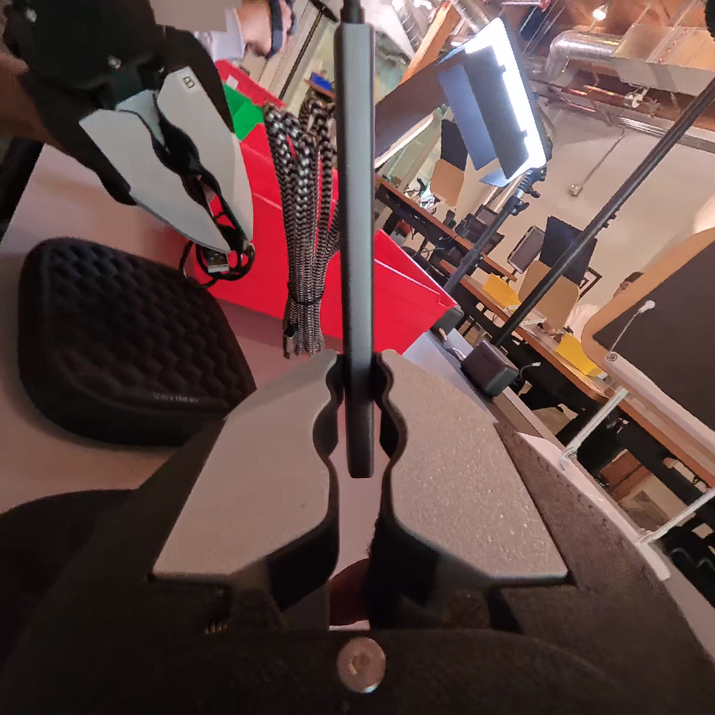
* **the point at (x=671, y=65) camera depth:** 3128mm.
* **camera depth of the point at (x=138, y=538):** 67mm.
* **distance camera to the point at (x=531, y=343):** 1900mm.
